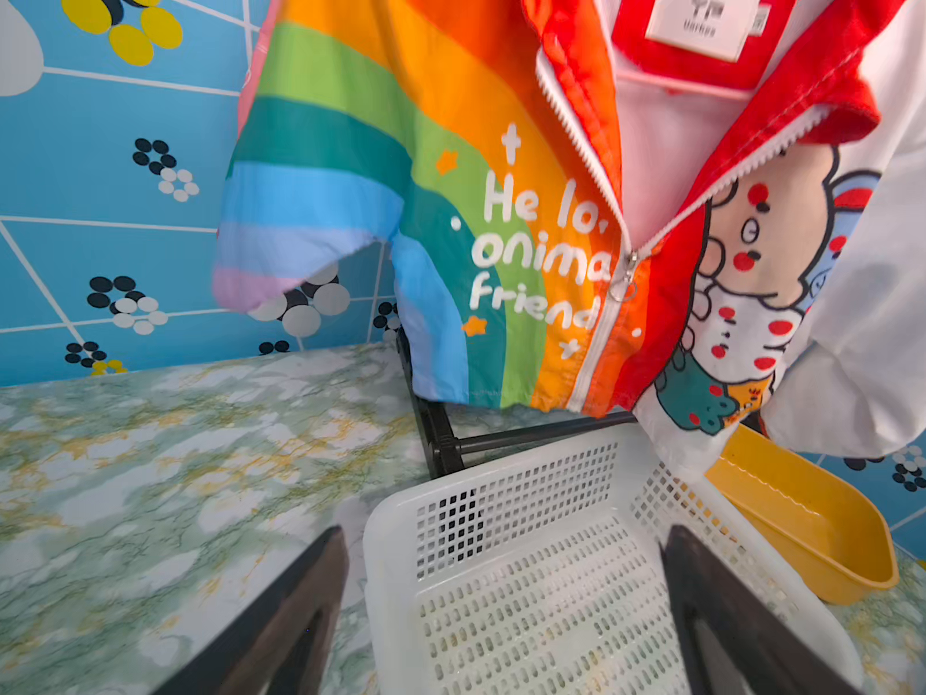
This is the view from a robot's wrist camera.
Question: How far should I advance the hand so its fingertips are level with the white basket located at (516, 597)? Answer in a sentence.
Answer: The along-axis distance from the fingertips to the white basket works out to 17.4 cm.

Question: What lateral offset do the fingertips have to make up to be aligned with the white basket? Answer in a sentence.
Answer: The lateral offset of the white basket from the gripper fingertips is 1.9 cm to the right.

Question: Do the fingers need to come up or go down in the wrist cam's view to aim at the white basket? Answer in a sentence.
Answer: In the wrist camera frame, the gripper points at the white basket by going down.

